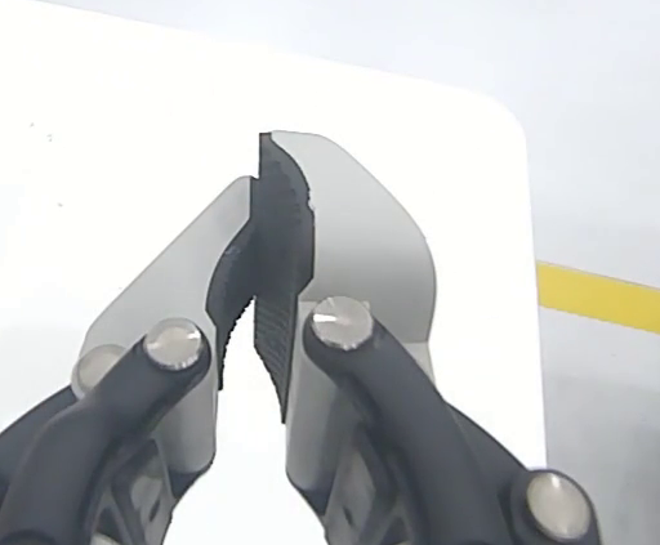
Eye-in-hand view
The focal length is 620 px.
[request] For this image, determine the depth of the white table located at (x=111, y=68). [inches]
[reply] 19.4
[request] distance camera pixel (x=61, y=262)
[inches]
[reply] 15.4
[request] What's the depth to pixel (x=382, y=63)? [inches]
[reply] 59.7
